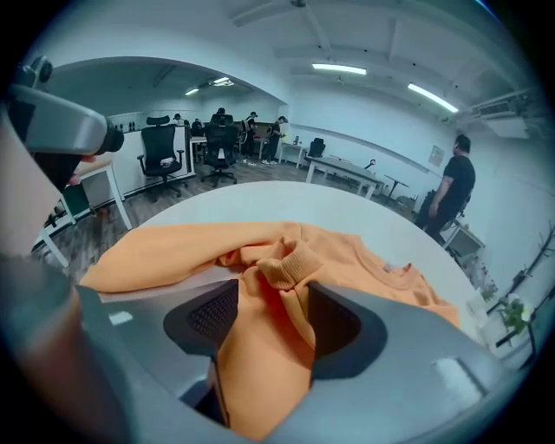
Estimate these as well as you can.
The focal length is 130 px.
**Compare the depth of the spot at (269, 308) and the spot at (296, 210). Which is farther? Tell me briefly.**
It would be the spot at (296, 210).

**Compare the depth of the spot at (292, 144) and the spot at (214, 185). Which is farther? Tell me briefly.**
It would be the spot at (292, 144).

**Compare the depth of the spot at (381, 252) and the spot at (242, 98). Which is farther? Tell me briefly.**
It would be the spot at (242, 98).

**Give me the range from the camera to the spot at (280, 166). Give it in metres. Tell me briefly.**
Depth: 4.15 meters.

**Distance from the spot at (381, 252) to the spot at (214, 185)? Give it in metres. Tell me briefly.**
I'd say 2.33 meters.

